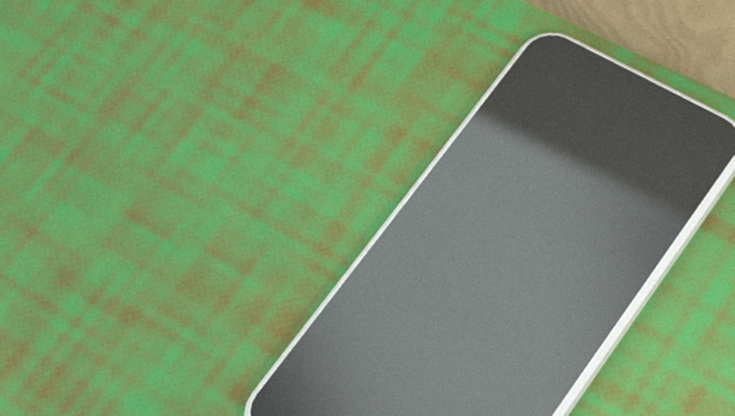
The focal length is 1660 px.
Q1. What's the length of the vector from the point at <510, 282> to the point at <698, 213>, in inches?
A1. about 2 inches

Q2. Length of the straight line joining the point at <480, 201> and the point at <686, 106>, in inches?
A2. about 3 inches

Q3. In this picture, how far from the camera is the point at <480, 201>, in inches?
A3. about 19 inches

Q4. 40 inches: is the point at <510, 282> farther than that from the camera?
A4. no

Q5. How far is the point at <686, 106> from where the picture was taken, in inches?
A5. about 19 inches

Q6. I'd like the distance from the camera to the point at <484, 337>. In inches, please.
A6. about 18 inches

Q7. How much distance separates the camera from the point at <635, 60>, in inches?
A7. about 20 inches

